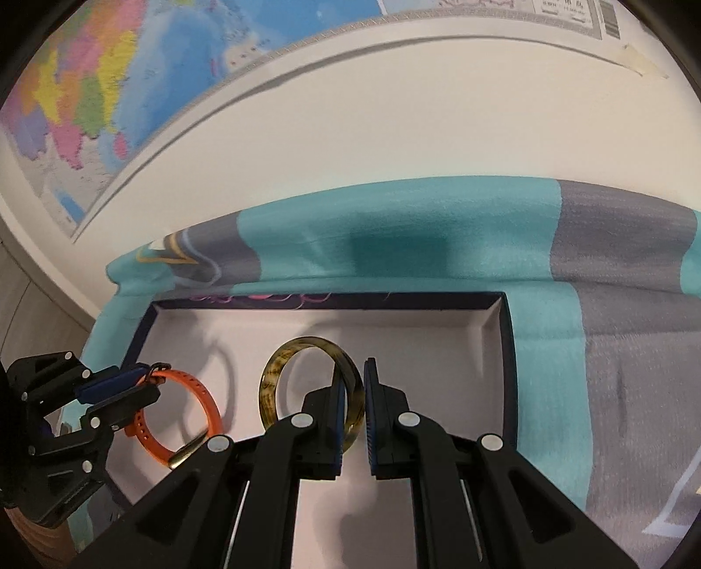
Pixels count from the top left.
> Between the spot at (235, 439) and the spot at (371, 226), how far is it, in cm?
Around 17 cm, point to point.
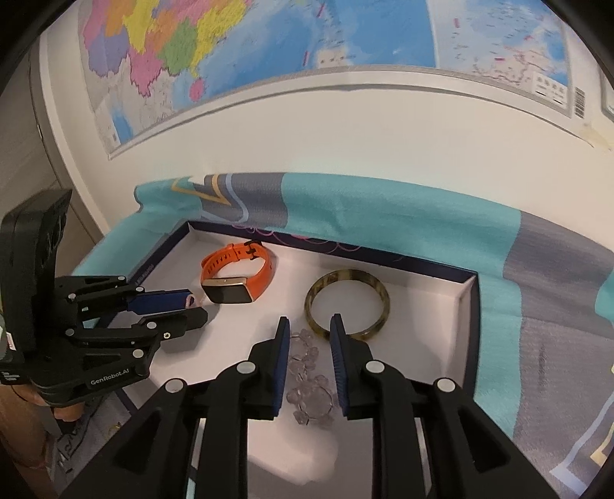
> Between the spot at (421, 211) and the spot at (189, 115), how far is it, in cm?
Around 33 cm, point to point.
